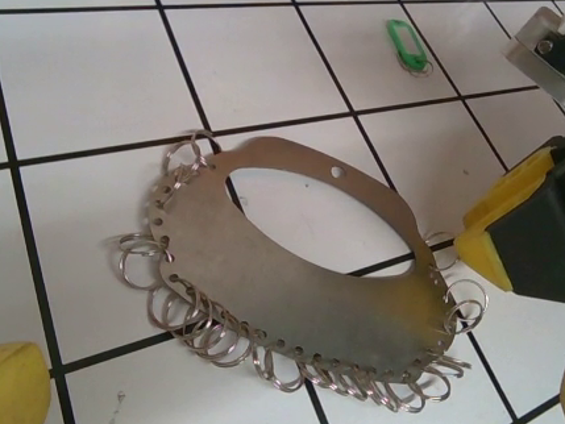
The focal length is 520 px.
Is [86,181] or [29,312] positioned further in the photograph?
[86,181]

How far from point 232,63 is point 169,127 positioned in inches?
2.61

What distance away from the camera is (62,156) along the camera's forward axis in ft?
0.85

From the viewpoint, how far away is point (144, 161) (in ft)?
0.89

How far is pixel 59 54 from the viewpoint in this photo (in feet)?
0.94

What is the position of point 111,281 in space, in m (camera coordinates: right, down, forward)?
(-0.077, 0.031, 0.239)

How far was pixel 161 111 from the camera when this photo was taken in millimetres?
289

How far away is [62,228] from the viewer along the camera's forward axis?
24.2 cm

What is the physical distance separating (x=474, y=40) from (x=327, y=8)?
0.443ft

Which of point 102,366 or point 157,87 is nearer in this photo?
point 102,366

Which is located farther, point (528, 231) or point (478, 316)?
point (478, 316)

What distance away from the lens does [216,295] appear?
24.9cm

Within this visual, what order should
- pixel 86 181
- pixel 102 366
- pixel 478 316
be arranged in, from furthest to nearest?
1. pixel 478 316
2. pixel 86 181
3. pixel 102 366

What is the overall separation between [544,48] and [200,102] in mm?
182

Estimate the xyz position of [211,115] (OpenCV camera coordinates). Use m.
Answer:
(-0.041, -0.056, 0.299)

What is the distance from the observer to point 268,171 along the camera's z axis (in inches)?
11.54

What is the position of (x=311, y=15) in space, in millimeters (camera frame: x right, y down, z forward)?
(21, -143, 369)

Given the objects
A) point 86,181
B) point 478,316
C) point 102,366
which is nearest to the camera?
point 102,366

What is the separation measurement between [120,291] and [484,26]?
37.3 cm

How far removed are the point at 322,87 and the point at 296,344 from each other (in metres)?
0.17

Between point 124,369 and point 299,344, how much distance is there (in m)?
0.08

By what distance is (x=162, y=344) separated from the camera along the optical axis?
0.765 feet

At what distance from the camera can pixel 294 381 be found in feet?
0.80
